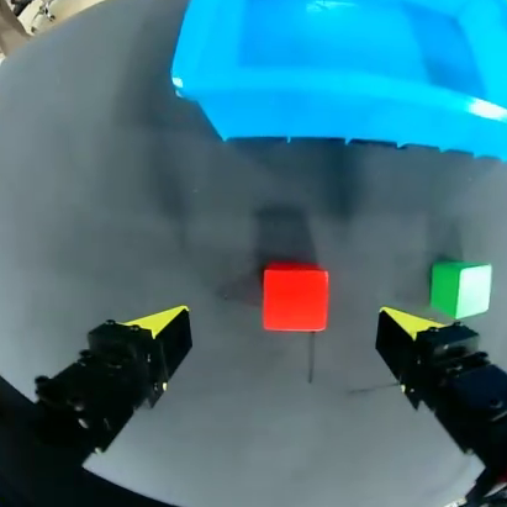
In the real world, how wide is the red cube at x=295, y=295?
2.9 cm
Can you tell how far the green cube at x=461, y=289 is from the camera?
11.5 cm
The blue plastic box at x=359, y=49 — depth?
14.8 cm
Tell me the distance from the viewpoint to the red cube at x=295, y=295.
11.3 cm
